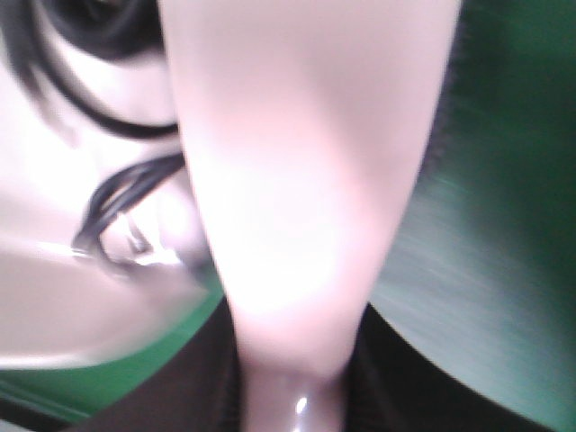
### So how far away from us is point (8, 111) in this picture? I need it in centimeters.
The camera is separated from point (8, 111) by 15.1 centimeters.

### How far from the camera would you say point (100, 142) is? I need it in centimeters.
From where the picture was taken, point (100, 142) is about 16.5 centimeters away.

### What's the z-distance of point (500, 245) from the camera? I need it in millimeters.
From the lens, point (500, 245) is about 138 millimeters away.

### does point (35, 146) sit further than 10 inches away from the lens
no

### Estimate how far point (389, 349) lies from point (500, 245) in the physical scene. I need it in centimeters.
The straight-line distance between point (500, 245) and point (389, 349) is 7.4 centimeters.

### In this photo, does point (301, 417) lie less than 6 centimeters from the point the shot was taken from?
no

